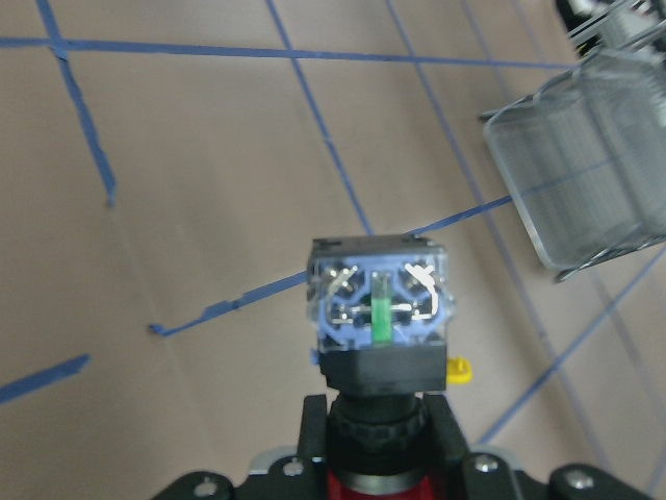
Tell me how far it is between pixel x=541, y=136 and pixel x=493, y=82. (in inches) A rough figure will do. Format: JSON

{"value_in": 5}

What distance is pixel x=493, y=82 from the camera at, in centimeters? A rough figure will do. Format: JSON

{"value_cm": 84}

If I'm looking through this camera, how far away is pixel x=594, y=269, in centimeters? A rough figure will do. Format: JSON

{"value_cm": 86}

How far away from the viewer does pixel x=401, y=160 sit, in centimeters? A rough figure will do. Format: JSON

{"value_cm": 61}

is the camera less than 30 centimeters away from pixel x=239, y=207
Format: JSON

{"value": false}

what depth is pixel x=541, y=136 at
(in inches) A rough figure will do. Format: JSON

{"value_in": 31}

